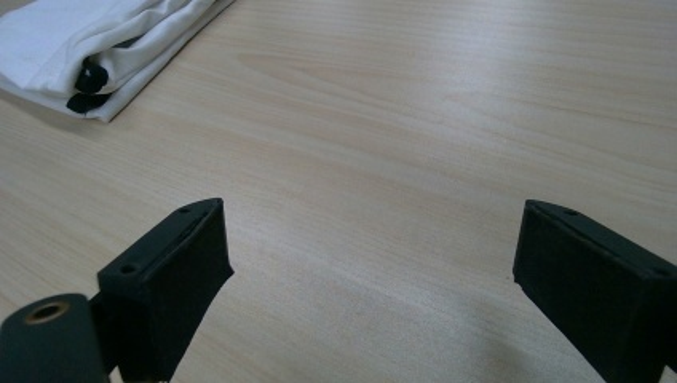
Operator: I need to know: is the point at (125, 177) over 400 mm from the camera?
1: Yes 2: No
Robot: 2: No
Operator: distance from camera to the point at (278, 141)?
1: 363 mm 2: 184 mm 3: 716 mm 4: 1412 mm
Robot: 2: 184 mm
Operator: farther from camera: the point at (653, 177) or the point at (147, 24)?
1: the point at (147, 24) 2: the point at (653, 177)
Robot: 1: the point at (147, 24)
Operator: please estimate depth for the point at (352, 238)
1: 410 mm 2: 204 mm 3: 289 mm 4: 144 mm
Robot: 4: 144 mm
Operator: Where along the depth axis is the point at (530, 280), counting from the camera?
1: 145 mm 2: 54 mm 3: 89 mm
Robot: 3: 89 mm
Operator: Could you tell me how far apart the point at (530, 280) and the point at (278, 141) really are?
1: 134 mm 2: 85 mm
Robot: 1: 134 mm
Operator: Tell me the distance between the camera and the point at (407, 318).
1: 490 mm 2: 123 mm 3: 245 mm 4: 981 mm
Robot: 2: 123 mm
